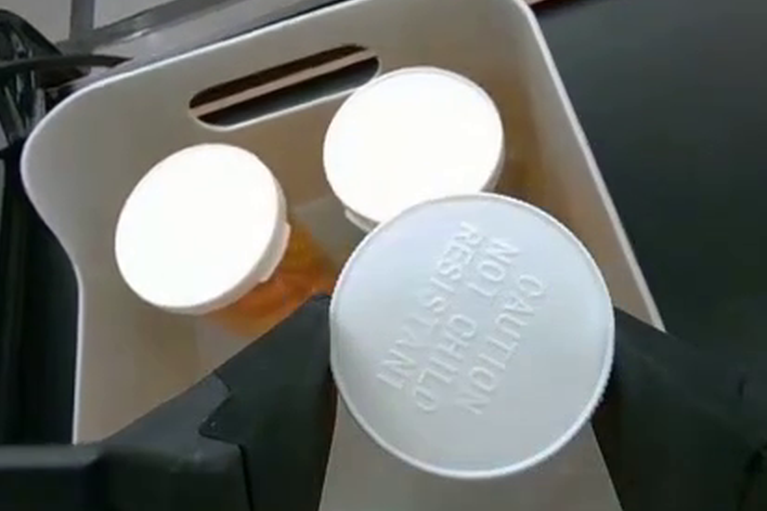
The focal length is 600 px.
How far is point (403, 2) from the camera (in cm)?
15.9
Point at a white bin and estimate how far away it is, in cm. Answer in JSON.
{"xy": [448, 21], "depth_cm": 16.1}
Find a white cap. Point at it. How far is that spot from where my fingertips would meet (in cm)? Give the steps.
Where the fingertips would meet: pixel (462, 324), depth ~ 11.0 cm
White cap: pixel (472, 322), depth ~ 9.6 cm
Ahead = object depth - fingertip depth = 9.6 - 11.0 = -1.4 cm
Right of the fingertips ~ 0.1 cm
Down from the fingertips ~ -0.3 cm
Straight-line distance = sqrt(ahead**2 + right**2 + down**2) = sqrt((-1.4)**2 + 0.1**2 + (-0.3)**2) = 1.4 cm
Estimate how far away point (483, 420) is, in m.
0.091
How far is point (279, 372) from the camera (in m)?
0.075
